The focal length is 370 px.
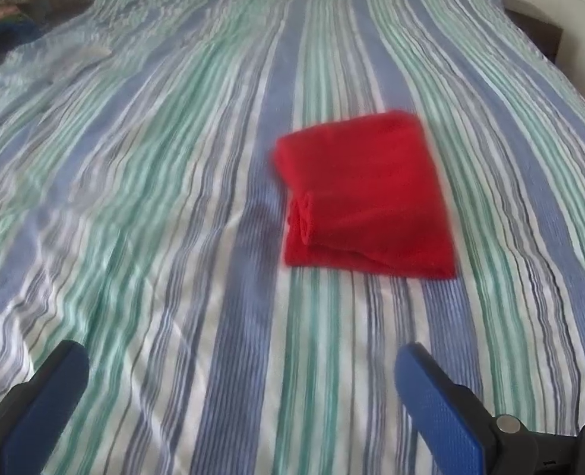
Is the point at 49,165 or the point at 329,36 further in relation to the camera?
the point at 329,36

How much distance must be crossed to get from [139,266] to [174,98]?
0.360 metres

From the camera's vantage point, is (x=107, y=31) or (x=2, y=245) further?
(x=107, y=31)

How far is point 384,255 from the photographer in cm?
36.0

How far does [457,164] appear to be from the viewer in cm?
46.8

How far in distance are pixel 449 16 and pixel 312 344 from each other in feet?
3.618

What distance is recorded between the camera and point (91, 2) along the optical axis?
4.172 feet

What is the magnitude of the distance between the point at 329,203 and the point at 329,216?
1.9 centimetres

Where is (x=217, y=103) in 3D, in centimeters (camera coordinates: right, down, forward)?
(-12.1, -22.4, 57.0)

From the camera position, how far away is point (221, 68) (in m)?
0.657

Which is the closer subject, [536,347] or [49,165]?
[536,347]

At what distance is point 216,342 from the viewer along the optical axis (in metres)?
0.317

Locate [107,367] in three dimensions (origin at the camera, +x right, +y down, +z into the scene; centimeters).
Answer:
(-16.9, 12.3, 29.3)

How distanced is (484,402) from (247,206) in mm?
330

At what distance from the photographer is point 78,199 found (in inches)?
17.00

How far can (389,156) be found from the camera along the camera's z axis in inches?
17.74

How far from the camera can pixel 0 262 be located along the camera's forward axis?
36.5 cm
